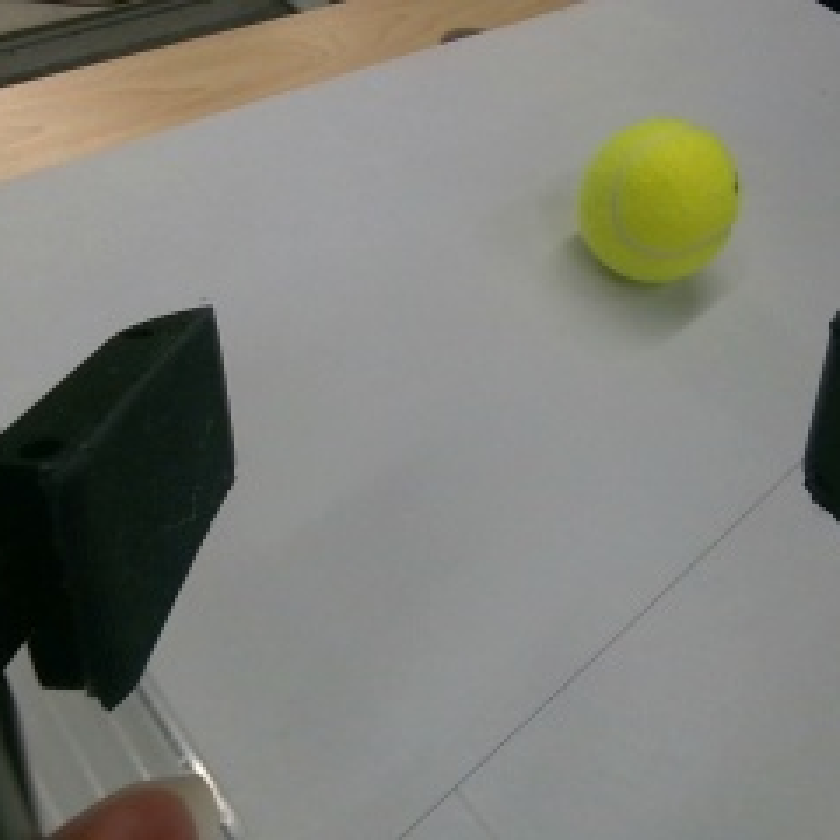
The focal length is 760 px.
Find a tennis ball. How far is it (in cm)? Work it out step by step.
Location: (659, 183)
Endpoints: (659, 120), (659, 281)
Apparent size = 281 - 120 = 161 px
Physical size ≈ 6.3 cm
Distance from the camera = focal length * physical size / apparent size = 760 * 6.3 / 161 = 29.7 cm
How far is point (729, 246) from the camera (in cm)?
36.2
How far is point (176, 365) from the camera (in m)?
0.089
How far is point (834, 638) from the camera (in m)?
0.247
